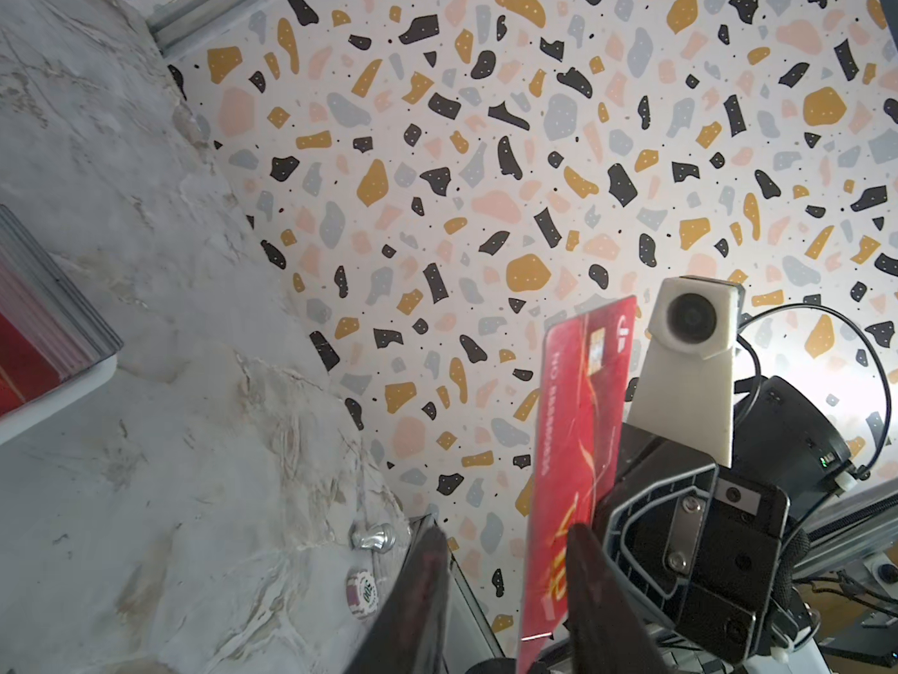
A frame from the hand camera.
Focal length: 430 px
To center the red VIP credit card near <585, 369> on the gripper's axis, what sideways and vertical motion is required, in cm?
1.8 centimetres right; 2.8 centimetres up
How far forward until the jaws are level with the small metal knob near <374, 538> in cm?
25.1 centimetres
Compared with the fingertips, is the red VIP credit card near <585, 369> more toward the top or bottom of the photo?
top
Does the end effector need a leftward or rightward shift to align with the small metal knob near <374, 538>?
left
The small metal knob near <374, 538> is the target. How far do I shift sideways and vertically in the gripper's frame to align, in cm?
14.4 centimetres left; 33.9 centimetres down
